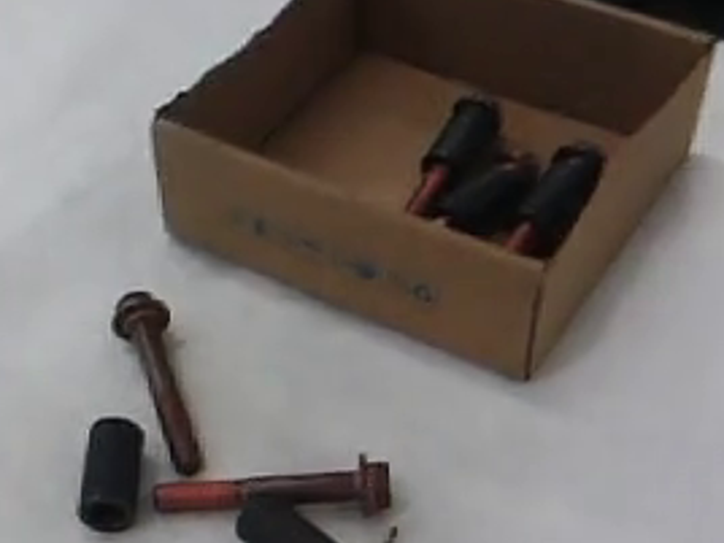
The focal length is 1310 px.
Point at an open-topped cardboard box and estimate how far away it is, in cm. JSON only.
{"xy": [501, 36], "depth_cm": 52.9}
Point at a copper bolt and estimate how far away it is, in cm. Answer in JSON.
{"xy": [139, 314], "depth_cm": 44.2}
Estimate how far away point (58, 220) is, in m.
0.494
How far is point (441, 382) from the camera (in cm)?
43.6
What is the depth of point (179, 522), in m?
0.401
